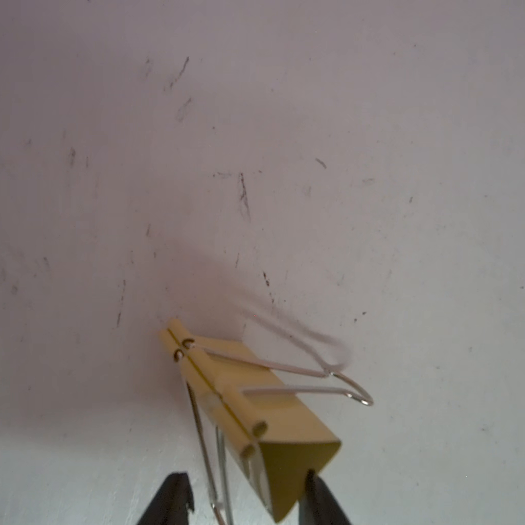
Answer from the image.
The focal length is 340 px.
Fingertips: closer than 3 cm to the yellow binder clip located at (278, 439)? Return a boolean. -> true
